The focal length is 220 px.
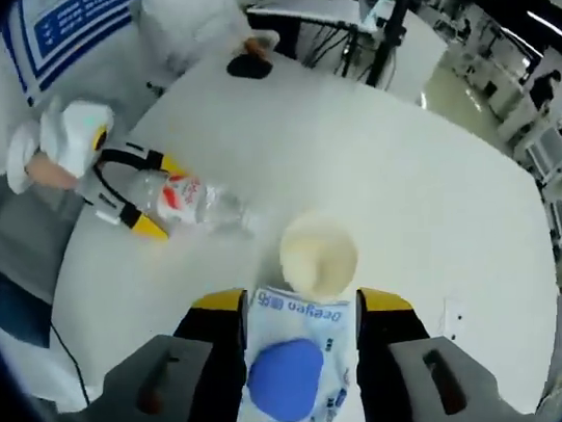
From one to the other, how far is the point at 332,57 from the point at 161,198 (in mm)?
1847

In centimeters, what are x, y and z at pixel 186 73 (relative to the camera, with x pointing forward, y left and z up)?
(40.9, 23.0, 31.6)

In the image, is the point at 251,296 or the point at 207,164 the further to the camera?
the point at 207,164

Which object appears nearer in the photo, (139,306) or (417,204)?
(139,306)

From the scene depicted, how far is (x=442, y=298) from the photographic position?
0.766ft

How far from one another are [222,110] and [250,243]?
24.4cm

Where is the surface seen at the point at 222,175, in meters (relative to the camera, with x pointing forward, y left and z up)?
(0.295, 0.081, 0.049)

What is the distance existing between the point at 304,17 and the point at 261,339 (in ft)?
1.752

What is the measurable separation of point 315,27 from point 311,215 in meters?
1.778

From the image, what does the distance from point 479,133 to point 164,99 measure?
10.323ft

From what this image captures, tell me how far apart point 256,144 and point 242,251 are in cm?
16.2

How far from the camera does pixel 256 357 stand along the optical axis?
194 millimetres

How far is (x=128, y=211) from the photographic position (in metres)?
0.205

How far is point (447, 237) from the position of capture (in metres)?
0.276

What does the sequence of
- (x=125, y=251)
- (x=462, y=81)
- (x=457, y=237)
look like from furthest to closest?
(x=462, y=81)
(x=457, y=237)
(x=125, y=251)

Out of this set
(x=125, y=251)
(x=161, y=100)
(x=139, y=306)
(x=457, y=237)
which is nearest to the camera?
(x=139, y=306)

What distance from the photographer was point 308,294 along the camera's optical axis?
0.167 metres

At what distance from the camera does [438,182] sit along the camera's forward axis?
0.322m

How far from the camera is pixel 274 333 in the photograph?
0.682ft

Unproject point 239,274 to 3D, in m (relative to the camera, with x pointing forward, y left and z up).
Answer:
(0.240, 0.048, -0.073)

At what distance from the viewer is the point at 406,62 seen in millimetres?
1267

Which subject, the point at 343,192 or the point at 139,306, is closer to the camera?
the point at 139,306

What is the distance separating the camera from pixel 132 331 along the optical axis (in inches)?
7.62
